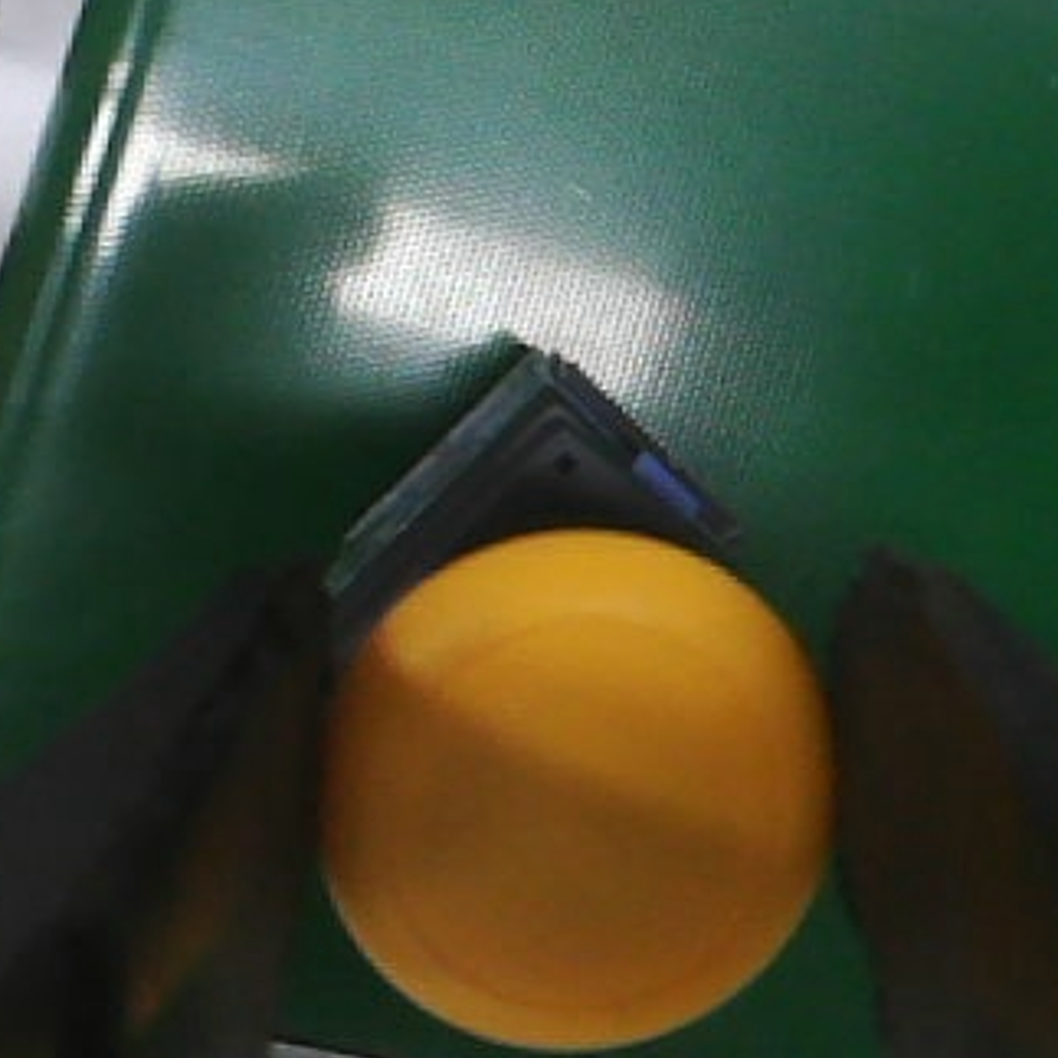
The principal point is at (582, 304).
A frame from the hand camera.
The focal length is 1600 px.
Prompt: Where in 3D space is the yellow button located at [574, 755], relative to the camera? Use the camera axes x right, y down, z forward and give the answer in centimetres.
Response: (-0.1, 3.4, 12.0)

